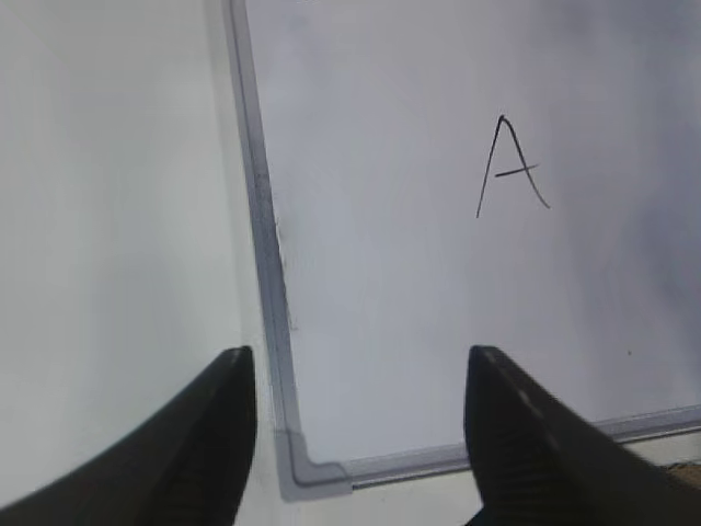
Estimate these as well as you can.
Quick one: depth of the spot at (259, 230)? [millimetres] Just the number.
392
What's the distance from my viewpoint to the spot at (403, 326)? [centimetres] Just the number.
38.5
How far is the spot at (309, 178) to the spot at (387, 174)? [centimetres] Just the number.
5.8
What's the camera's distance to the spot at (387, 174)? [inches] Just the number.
15.9
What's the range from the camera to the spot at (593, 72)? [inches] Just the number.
17.0
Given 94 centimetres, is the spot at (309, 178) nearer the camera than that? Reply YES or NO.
YES.
